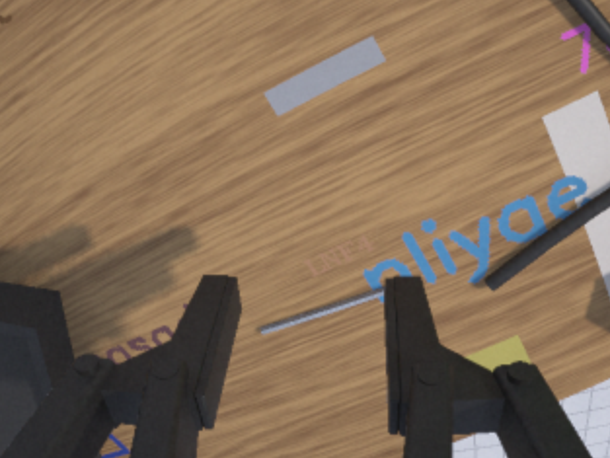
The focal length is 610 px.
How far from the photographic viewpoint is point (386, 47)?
0.169 meters

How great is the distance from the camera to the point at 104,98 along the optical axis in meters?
0.184

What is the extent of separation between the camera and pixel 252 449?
262 mm

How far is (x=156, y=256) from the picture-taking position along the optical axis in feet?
0.697

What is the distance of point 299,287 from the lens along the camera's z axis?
214 millimetres
